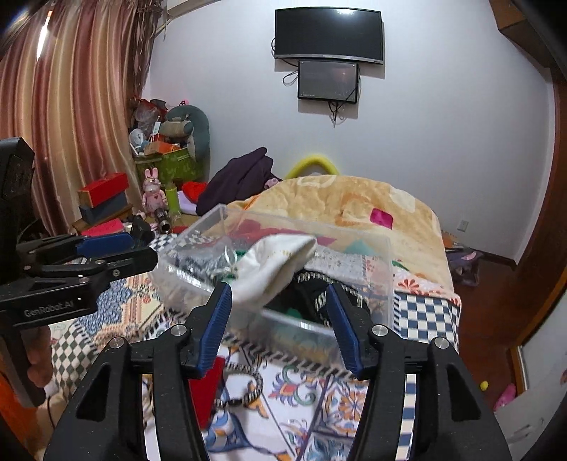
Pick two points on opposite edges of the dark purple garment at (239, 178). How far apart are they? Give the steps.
Physical span ≈ 35.0 cm
Opposite edges: (200, 194), (272, 165)
Span in the image = sqrt((272 - 200)^2 + (194 - 165)^2) = 78 px
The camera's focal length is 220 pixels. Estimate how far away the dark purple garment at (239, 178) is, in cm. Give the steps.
Distance = focal length * physical span / span in the image = 220 * 35.0 / 78 = 98.7 cm
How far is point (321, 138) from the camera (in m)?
1.415
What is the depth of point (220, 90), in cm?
143.8
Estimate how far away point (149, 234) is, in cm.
71.9
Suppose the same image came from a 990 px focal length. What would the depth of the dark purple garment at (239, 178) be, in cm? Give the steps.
Distance = focal length * physical span / span in the image = 990 * 35.0 / 78 = 444.2 cm
